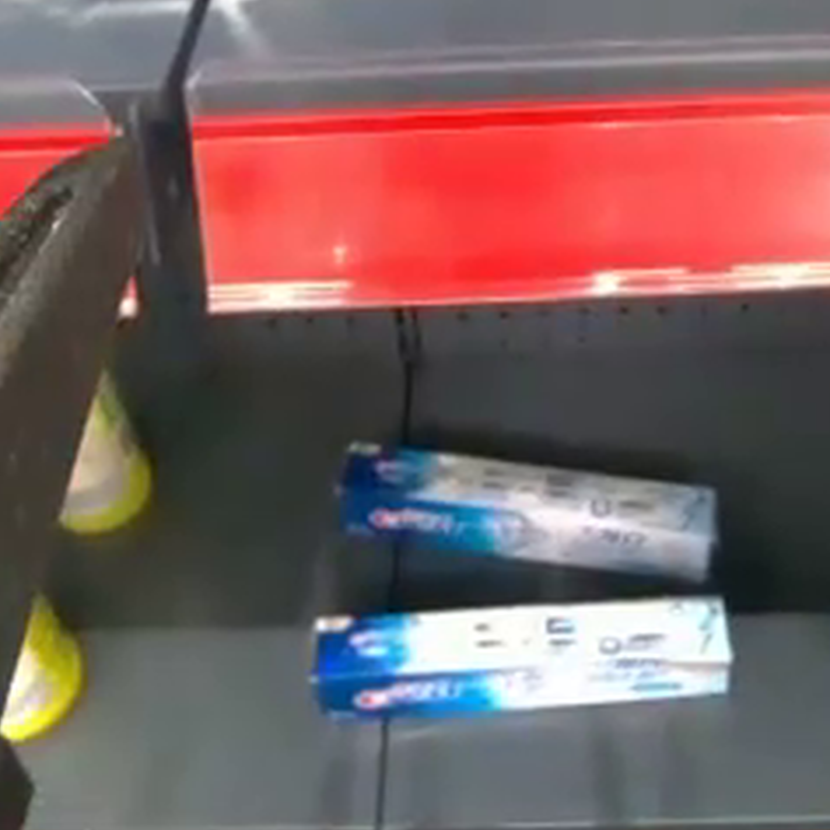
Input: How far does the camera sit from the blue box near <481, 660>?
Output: 0.552 m.
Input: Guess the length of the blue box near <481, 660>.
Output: 0.201 m.
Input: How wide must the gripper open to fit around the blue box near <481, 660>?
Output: 0.049 m.
